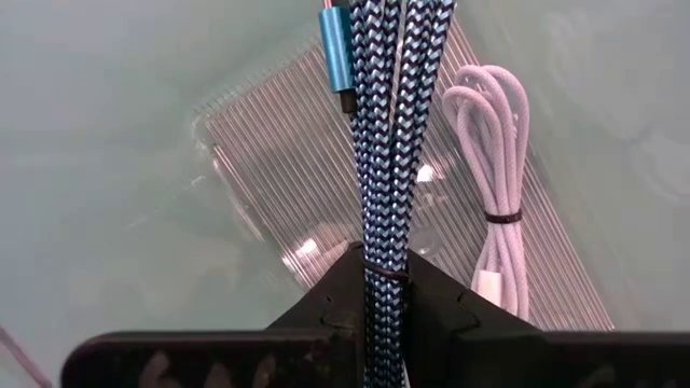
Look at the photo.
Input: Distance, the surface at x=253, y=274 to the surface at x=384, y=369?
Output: ~97 millimeters.
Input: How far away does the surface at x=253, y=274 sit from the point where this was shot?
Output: ~162 millimeters.
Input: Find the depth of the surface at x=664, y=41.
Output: ~139 millimeters.
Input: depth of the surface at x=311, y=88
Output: ~144 millimeters.
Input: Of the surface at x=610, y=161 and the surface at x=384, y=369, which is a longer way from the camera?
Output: The surface at x=610, y=161.
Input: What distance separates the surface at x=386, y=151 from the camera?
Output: ~75 millimeters.
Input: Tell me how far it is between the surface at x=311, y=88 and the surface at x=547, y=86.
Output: ~97 millimeters.
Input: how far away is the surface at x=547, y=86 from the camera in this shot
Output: ~143 millimeters.
